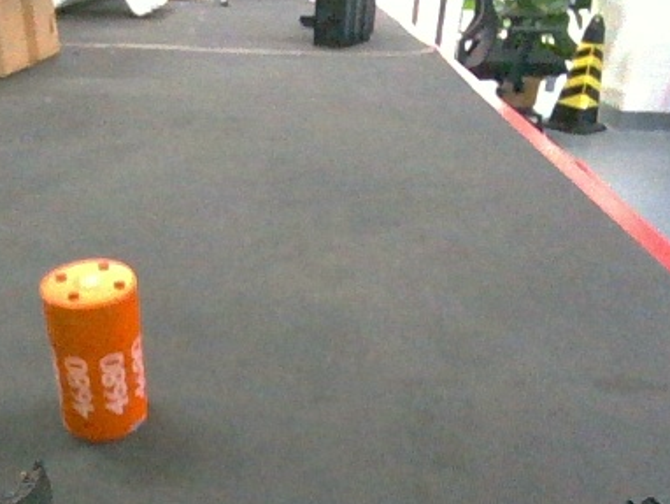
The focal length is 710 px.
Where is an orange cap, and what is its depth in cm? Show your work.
Location: (95, 348)
Edges: (83, 258), (115, 439)
Size in the image = √((115 − 83)² + (439 − 258)²) = 184 px
True size ≈ 9.3 cm
Depth = focal length × true size ÷ size in the image = 710 × 9.3 ÷ 184 = 35.9 cm
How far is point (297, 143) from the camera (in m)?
0.854
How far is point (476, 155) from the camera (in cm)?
83.6
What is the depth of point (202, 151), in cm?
81.5
